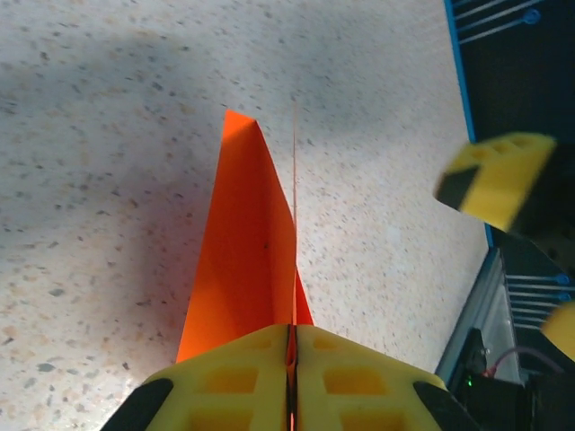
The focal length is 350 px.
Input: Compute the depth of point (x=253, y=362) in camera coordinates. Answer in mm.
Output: About 69 millimeters from the camera.
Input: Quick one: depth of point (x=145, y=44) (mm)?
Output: Point (x=145, y=44) sits about 159 millimeters away.
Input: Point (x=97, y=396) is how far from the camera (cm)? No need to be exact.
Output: About 14 centimeters from the camera.
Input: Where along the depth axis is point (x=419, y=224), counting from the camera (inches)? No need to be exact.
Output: It's about 15 inches away.
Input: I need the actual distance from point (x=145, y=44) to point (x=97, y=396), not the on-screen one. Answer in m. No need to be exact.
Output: About 0.15 meters.
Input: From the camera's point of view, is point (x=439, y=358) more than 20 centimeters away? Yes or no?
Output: Yes
